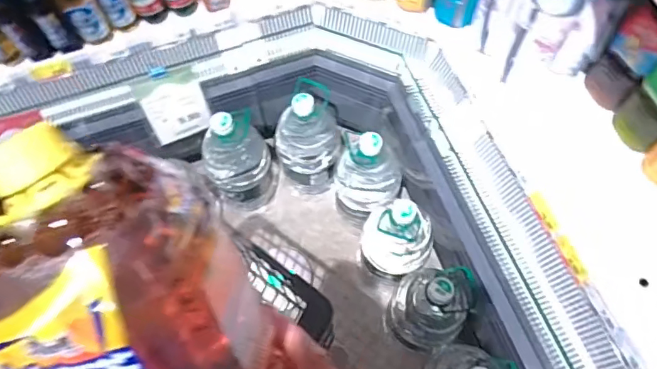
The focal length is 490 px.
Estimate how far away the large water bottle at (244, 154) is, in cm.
130.7
